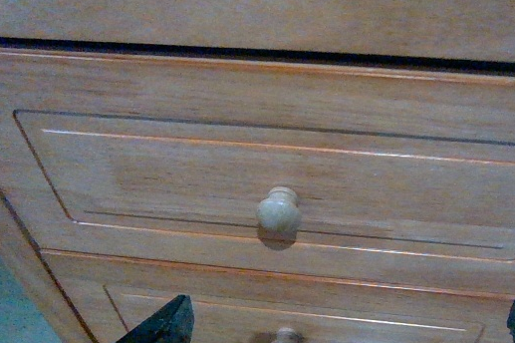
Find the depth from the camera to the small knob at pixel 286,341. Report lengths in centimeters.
Looks like 30.8 centimeters.

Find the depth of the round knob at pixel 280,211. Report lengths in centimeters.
Looks like 21.1 centimeters.

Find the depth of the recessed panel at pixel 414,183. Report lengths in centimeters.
Looks like 21.2 centimeters.

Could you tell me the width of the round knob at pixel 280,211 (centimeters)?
roughly 2.3 centimeters

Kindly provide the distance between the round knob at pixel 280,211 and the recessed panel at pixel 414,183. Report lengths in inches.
roughly 2.9 inches

